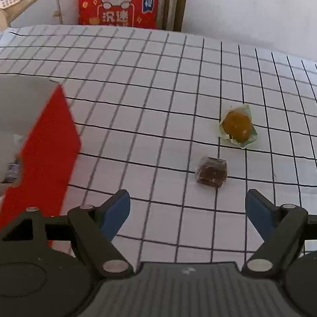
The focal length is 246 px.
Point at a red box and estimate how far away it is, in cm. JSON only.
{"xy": [43, 153], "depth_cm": 20.4}
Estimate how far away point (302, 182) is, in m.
0.306
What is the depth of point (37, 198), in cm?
19.5
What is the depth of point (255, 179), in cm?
30.3
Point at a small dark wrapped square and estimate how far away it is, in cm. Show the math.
Pixel: (212, 172)
Opposite edges: (197, 167), (226, 176)
Apparent size = sqrt((226 - 197)^2 + (176 - 167)^2) = 30 px
True size ≈ 3.6 cm
Distance = focal length * true size / apparent size = 246 * 3.6 / 30 = 29.5 cm
